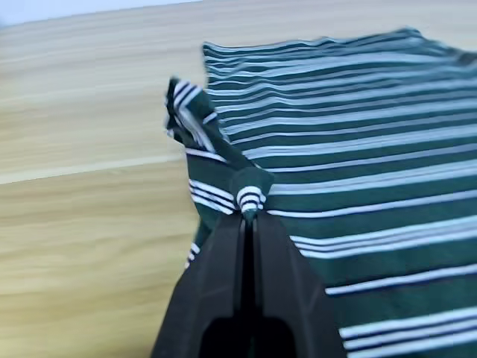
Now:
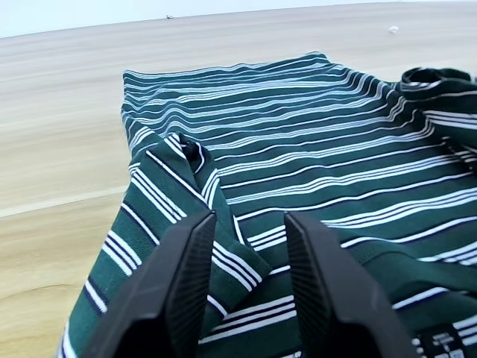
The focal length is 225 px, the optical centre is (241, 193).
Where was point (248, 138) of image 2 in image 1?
[361, 111]
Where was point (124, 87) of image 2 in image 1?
[205, 59]
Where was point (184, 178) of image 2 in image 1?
moved
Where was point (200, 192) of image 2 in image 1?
moved
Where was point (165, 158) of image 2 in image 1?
moved
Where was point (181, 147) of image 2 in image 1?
moved
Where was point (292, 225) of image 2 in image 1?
on the gripper
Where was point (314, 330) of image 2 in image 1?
on the gripper
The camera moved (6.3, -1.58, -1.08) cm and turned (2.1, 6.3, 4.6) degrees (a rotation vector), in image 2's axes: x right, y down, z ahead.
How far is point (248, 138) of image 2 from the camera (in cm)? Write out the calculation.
In image 1: (361, 111)
Lens distortion: small
Without the rotation = (361, 111) rotated by (-2.1, -6.3, -4.6) degrees = (324, 116)
Shift in x = 324 - 248 = 76 px
Pixels from centre = 324 - 241 = 83 px
Depth = (focal length * move right - pixels from centre * move ahead) / shift = (225 * 6.3 - 83 * (-1.08)) / 76 = (1417.5 - (-89.64)) / 76 = 1507.14 / 76 = 19.8 cm
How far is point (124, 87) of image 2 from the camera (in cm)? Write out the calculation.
In image 1: (205, 59)
Lens distortion: small
Without the rotation = (205, 59) rotated by (-2.1, -6.3, -4.6) degrees = (170, 71)
Shift in x = 170 - 124 = 46 px
Pixels from centre = 170 - 241 = -71 px
Depth = (focal length * move right - pixels from centre * move ahead) / shift = (225 * 6.3 - (-71) * (-1.08)) / 46 = (1417.5 - 76.68) / 46 = 1340.82 / 46 = 29.1 cm
